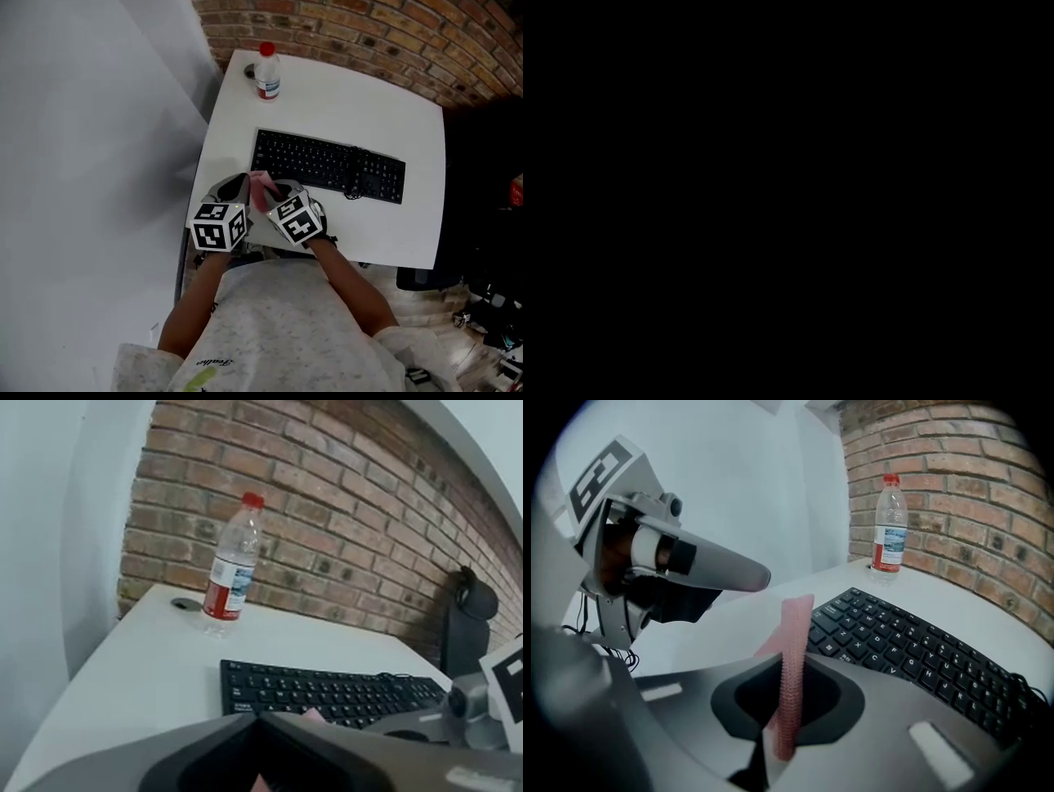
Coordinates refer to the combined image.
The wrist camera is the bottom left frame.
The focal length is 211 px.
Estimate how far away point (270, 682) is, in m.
0.227
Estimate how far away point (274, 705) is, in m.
0.197
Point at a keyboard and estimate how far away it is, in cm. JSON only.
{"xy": [330, 690], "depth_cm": 24.1}
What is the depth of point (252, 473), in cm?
43.4
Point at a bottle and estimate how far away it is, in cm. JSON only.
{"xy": [231, 576], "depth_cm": 30.0}
